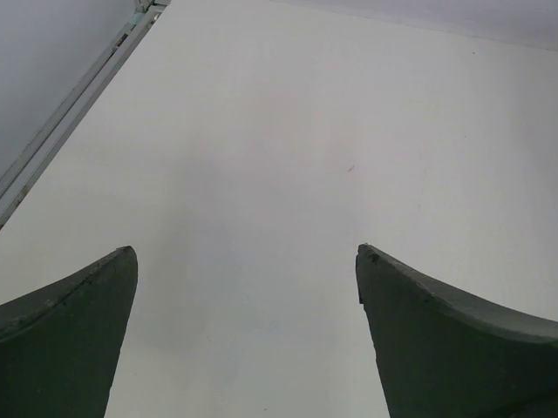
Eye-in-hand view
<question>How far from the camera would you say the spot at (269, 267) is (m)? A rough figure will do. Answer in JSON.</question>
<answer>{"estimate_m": 0.27}</answer>
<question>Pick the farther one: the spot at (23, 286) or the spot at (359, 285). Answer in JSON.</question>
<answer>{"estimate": "spot at (23, 286)"}</answer>
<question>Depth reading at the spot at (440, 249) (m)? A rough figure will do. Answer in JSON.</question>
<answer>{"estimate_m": 0.29}</answer>
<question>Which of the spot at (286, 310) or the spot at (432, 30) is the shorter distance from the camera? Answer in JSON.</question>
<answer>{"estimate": "spot at (286, 310)"}</answer>
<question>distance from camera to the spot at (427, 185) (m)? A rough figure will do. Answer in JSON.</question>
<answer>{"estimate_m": 0.33}</answer>
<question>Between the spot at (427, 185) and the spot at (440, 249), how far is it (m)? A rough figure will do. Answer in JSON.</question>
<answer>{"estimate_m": 0.06}</answer>
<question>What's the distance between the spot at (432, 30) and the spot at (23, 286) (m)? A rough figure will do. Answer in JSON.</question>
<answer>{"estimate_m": 0.51}</answer>
